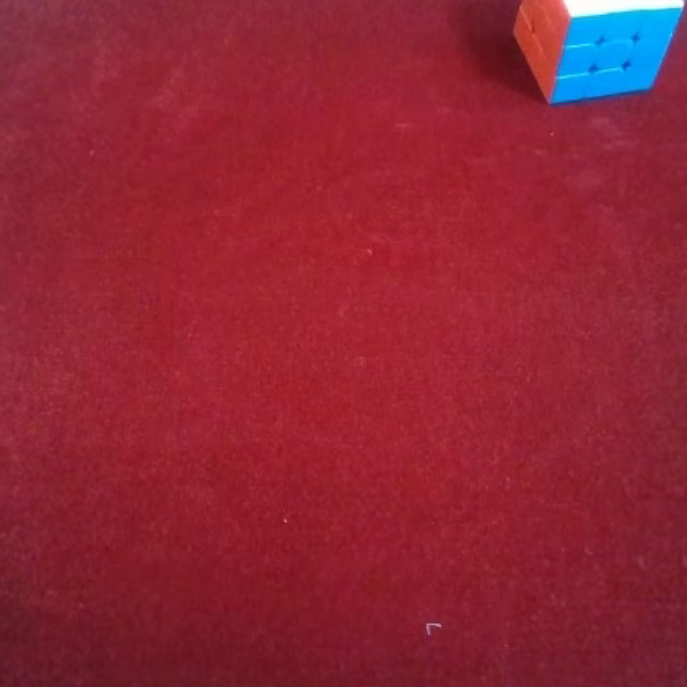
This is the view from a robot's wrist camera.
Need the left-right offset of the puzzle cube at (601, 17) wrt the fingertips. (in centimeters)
right by 13.6 centimetres

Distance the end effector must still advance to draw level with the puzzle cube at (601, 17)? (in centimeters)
approximately 37.5 centimetres

